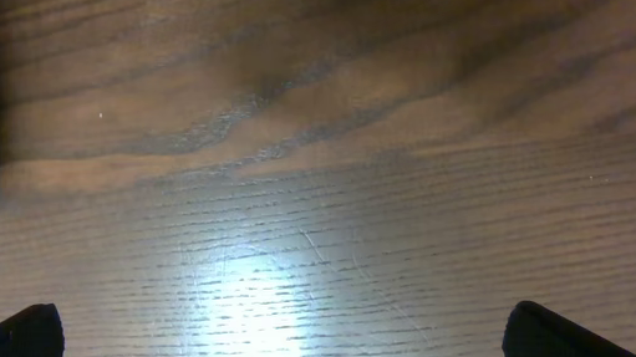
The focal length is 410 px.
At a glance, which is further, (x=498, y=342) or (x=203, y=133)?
(x=203, y=133)

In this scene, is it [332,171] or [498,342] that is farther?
[332,171]

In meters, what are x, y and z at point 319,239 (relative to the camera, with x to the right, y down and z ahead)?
(0.000, 0.027, 0.180)

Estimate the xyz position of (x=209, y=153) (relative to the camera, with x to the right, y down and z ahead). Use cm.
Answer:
(-4.8, -1.1, 17.8)

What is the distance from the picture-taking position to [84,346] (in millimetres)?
202

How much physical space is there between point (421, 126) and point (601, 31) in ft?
0.232

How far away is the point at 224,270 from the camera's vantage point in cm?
18.7

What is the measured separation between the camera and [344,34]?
164mm

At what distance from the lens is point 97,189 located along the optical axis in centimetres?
18.6

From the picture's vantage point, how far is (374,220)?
0.578 feet

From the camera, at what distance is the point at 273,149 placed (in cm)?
17.5

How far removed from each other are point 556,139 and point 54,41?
217mm

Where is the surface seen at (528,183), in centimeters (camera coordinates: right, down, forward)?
(8.4, 0.2, 16.8)

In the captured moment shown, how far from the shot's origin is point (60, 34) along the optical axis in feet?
0.571

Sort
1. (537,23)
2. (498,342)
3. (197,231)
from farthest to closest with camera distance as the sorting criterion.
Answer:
(197,231) → (537,23) → (498,342)

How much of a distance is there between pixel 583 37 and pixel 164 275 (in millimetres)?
201

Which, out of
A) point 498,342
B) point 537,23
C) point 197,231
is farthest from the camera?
point 197,231

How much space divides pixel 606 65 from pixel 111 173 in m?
0.209

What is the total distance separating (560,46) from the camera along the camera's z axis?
0.519ft

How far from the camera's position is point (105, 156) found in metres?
0.182

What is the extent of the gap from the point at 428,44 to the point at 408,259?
0.292ft

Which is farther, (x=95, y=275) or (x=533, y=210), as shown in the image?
(x=95, y=275)

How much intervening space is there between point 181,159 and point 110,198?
0.138 feet
